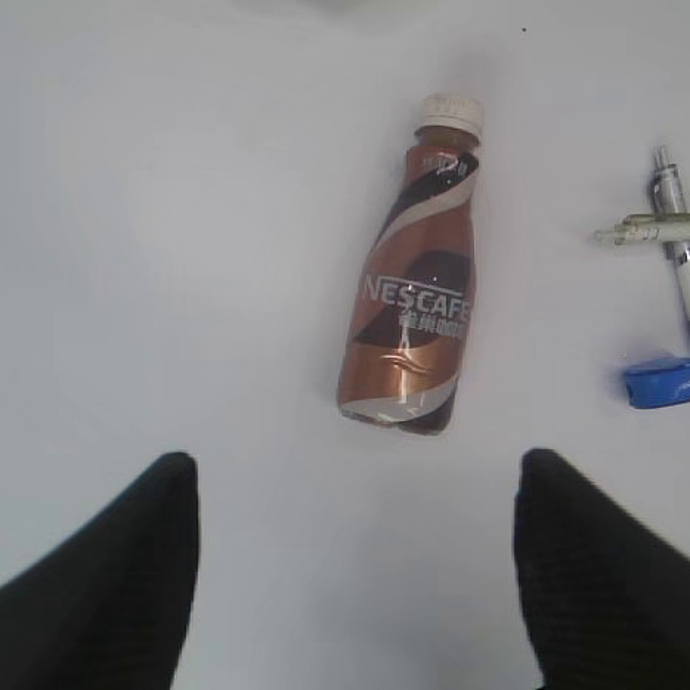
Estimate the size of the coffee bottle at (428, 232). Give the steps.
Actual size ~ 16.2 cm
Opposite edges: (389, 425), (456, 96)
Apparent size = sqrt((456 - 389)**2 + (425 - 96)**2) = 336 px
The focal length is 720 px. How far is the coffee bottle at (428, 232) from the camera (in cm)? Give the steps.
Distance from the camera = focal length * actual size / apparent size = 720 * 16.2 / 336 = 34.7 cm
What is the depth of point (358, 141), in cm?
39.3
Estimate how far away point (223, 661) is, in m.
0.386
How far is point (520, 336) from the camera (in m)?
0.393
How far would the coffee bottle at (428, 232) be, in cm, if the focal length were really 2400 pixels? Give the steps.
Distance from the camera = focal length * actual size / apparent size = 2400 * 16.2 / 336 = 115.7 cm
